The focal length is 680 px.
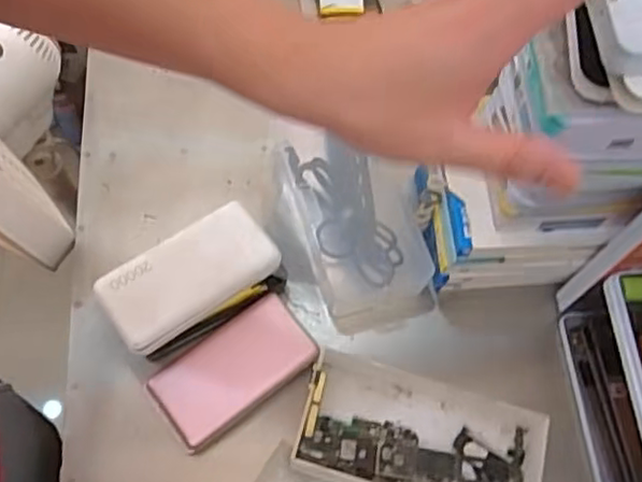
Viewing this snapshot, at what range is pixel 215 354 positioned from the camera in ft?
1.76

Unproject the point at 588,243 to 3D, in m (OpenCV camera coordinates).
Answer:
(0.197, 0.002, 0.515)

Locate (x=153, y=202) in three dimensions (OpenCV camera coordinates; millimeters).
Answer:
(-153, -35, 614)

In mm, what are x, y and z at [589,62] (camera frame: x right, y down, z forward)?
(136, -90, 354)

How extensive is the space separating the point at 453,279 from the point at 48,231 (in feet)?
1.09

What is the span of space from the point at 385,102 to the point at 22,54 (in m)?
0.43

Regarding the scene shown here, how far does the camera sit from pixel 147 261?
1.705 ft

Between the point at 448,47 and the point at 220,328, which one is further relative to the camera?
the point at 220,328

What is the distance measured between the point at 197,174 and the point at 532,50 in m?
0.34

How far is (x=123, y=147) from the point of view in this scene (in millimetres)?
638

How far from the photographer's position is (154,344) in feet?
1.66

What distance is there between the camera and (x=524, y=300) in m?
0.61

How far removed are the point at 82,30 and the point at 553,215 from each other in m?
0.34

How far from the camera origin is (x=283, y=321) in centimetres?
55.5

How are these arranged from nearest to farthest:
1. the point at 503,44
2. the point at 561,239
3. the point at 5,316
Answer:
1. the point at 503,44
2. the point at 561,239
3. the point at 5,316

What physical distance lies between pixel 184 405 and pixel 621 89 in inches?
14.52

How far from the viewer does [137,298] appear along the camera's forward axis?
0.51 meters

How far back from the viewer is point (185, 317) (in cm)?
50.7

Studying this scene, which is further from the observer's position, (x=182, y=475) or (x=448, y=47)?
(x=182, y=475)

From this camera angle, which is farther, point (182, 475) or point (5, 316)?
point (5, 316)

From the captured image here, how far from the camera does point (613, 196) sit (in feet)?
1.54

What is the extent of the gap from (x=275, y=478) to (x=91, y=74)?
0.41 m

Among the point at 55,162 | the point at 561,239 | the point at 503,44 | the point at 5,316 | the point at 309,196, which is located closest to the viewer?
the point at 503,44
